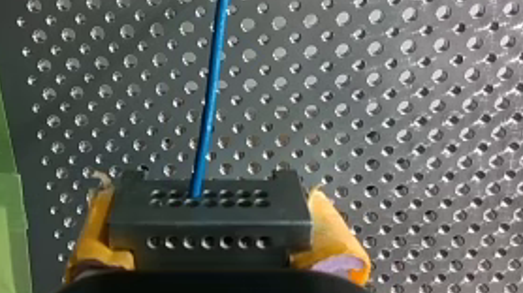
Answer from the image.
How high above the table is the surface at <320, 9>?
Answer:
~0.0 cm
